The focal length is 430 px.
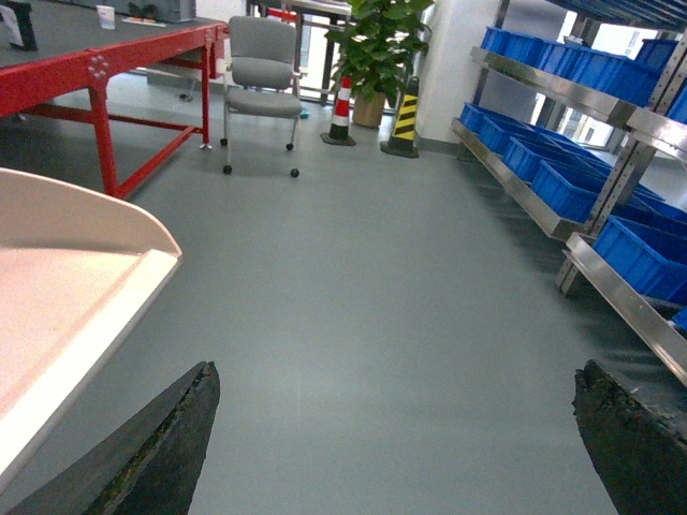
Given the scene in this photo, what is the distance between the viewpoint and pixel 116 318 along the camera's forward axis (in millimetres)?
241

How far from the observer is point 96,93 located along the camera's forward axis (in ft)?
5.264

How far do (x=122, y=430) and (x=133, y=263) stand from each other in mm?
239

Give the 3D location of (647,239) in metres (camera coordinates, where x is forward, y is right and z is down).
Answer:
(1.932, 1.341, -0.129)

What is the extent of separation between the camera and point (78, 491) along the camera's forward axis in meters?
0.061

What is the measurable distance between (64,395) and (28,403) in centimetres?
1.4

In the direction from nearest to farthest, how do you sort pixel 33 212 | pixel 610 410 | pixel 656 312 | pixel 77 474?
pixel 77 474, pixel 610 410, pixel 33 212, pixel 656 312

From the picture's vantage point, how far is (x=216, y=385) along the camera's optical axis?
0.095 metres

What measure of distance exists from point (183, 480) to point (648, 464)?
0.086 m

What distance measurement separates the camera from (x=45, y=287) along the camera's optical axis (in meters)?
0.262

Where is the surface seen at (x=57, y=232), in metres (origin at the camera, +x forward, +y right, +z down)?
(0.287, -0.197, -0.024)

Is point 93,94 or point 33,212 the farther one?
point 93,94

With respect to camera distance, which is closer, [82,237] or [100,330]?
[100,330]

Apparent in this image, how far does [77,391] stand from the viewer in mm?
217

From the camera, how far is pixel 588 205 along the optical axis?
2178mm

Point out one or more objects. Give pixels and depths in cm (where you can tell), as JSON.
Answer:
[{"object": "red-framed workbench", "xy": [106, 64], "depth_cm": 163.7}, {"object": "striped bollard", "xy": [406, 116]}, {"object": "red-white cone", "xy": [340, 107]}, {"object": "potted plant", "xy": [376, 43]}, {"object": "grey chair", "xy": [263, 64]}]

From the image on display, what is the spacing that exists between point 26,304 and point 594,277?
203.3cm

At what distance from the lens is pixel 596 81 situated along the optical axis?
2.029 meters
